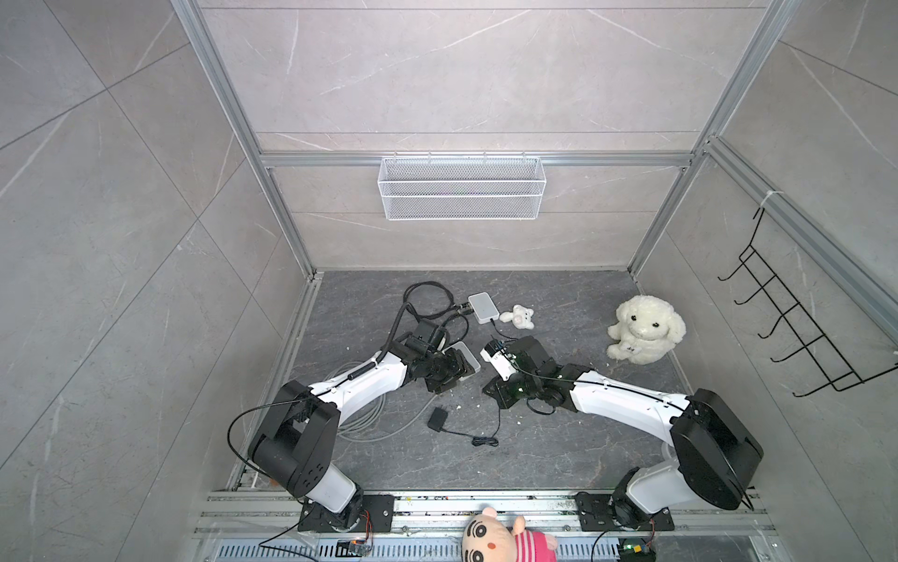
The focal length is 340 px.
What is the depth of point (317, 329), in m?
1.074
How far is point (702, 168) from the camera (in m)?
0.945
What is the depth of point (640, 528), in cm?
72.8
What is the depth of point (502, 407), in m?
0.756
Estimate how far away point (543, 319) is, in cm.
109.9
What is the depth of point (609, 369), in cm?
98.7
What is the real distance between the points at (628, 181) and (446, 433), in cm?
88.7
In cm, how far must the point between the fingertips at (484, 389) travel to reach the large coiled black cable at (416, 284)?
47.9
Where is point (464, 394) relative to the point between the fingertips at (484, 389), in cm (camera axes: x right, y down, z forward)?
-4.8, 3.3, 7.7
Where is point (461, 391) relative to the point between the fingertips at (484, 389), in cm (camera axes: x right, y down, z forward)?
-5.6, 2.8, 8.5
